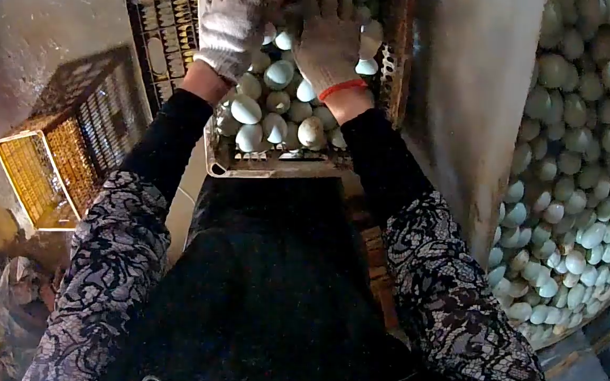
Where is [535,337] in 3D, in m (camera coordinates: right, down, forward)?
(0.504, 0.326, 0.513)

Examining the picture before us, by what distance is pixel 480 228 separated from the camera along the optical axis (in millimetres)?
315

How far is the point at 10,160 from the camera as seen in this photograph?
0.907 m

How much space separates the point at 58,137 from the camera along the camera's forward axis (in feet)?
3.101

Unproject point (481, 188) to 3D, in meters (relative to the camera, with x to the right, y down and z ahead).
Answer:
(0.185, 0.002, 0.302)

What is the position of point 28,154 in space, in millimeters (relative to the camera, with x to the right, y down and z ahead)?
(-1178, -120, 1009)

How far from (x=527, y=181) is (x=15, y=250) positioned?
240.2 centimetres

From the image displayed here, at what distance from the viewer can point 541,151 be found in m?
0.341

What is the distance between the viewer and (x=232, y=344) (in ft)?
1.471

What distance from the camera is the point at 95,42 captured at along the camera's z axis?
2.996ft

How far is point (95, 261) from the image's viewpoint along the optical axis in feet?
0.753

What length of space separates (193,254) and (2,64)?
129.8 centimetres

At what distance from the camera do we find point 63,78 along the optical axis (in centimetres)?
94.1

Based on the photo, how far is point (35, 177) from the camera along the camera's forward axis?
1.054 meters
